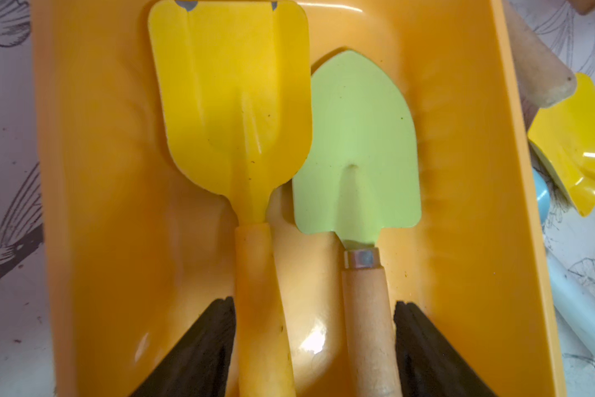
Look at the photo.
Question: If the camera were pointing due north, would the pale green shovel seen at <355, 182> be west or east of the yellow shovel seen at <571, 135>?
Answer: west

Question: To swap the yellow shovel seen at <571, 135> and the pale green shovel seen at <355, 182>, which way should someone at the camera slide the pale green shovel seen at <355, 182>, right or left?
Answer: right

